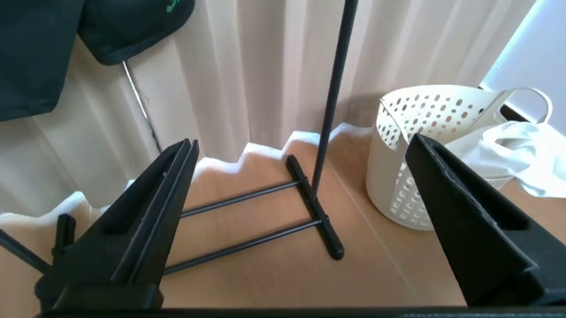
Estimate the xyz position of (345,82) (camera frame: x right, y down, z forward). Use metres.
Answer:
(0.230, -0.270, 1.022)

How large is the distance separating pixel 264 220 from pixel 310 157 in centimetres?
33.6

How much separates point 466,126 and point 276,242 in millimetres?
745

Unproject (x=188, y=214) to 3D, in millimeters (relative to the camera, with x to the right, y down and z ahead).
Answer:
(-302, 183, 957)

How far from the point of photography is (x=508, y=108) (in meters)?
1.270

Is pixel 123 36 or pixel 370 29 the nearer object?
pixel 123 36

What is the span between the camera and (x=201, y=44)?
0.722m

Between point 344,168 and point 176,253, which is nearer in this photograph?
point 176,253

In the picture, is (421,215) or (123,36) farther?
(421,215)

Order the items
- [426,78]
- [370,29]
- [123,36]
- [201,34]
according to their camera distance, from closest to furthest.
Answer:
[123,36]
[201,34]
[370,29]
[426,78]

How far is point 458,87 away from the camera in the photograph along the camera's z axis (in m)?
0.929

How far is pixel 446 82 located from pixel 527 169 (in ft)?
2.269

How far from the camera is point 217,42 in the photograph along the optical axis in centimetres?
73.2

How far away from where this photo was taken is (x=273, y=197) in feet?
3.368

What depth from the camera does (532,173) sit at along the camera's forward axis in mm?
669

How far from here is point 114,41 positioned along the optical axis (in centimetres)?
44.5

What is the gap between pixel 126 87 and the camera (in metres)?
0.704

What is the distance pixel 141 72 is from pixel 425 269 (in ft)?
3.148

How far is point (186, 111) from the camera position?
88.5 centimetres

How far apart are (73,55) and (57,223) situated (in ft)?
1.848

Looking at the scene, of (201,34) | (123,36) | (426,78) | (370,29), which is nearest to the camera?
(123,36)

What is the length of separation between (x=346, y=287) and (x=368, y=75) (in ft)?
2.354

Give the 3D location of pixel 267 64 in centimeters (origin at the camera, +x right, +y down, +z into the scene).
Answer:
(-3.8, -28.1, 86.7)
